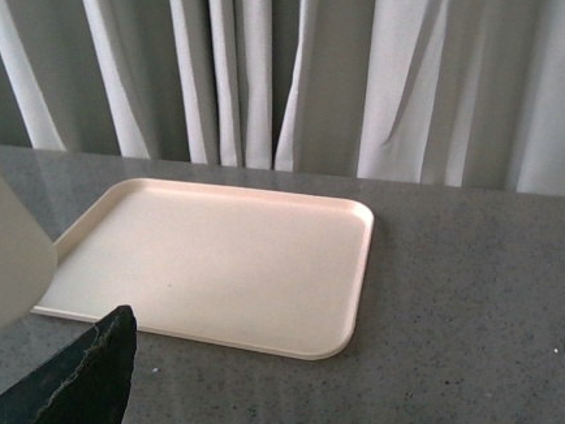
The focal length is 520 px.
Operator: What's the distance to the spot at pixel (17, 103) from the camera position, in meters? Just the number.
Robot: 0.743
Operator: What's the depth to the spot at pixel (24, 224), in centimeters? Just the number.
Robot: 32.1
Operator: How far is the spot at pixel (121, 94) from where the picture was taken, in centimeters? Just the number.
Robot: 66.0
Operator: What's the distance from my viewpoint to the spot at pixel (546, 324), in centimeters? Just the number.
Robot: 42.4
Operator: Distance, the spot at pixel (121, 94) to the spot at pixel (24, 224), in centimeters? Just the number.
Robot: 37.5
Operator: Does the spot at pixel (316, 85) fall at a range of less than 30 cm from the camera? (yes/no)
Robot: No
